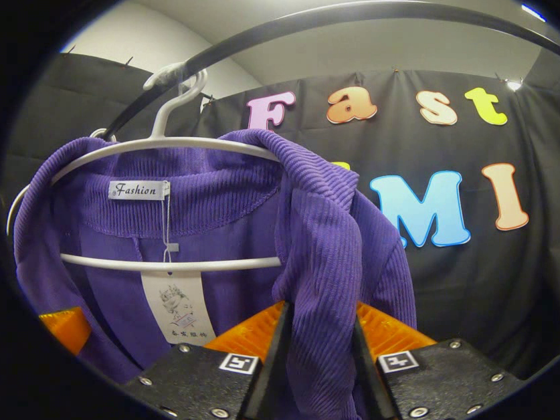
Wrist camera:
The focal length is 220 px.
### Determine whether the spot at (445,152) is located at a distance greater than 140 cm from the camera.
No.

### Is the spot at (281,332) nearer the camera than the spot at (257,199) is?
Yes.

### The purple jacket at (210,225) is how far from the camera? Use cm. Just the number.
15.9

